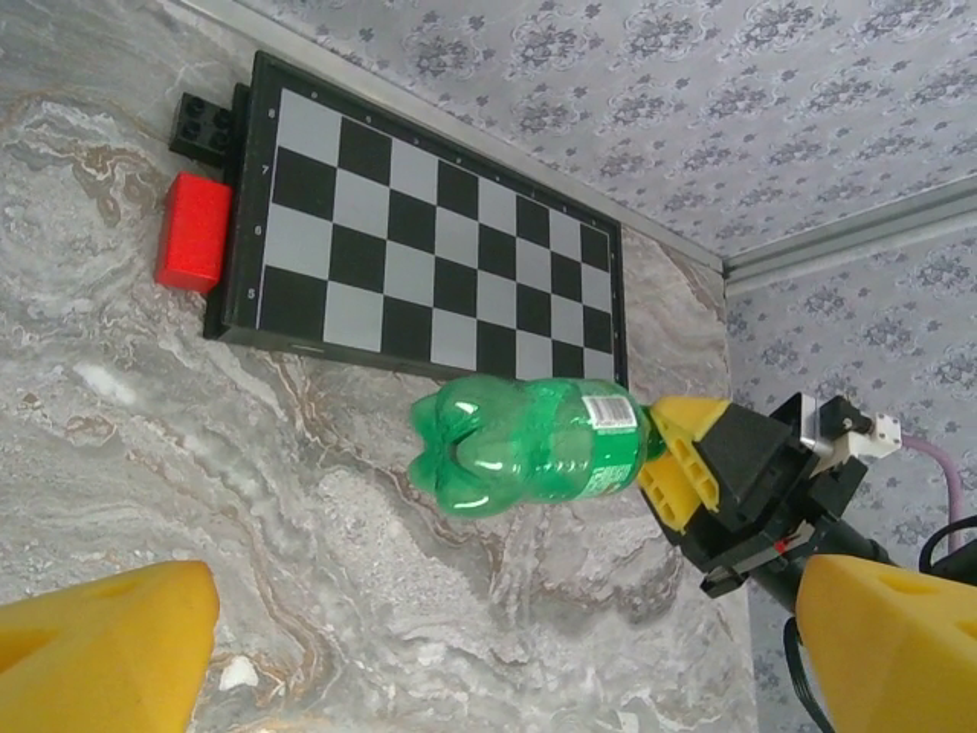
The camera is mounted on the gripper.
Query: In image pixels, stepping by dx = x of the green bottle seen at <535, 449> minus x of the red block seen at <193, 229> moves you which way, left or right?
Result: Right
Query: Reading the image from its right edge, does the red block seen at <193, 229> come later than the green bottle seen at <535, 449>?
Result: Yes
